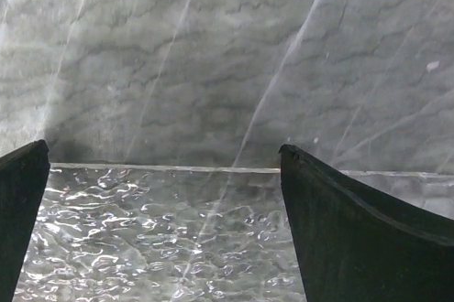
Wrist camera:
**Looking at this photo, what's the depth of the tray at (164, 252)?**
Approximately 17 cm

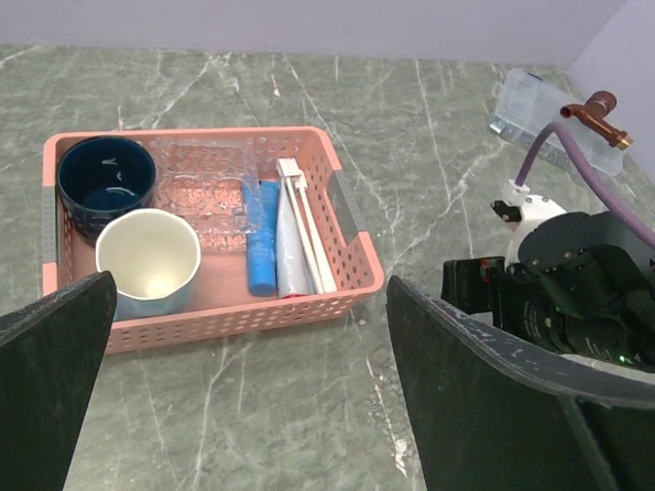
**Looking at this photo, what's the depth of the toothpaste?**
Approximately 51 cm

